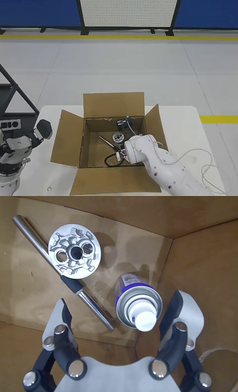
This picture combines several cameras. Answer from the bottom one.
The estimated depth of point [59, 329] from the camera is 8 centimetres.
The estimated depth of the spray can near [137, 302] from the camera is 10 centimetres.
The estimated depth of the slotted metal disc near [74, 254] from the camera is 12 centimetres.
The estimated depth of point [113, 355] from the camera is 21 centimetres.
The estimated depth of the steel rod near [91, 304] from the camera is 19 centimetres.
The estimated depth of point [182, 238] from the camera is 15 centimetres.
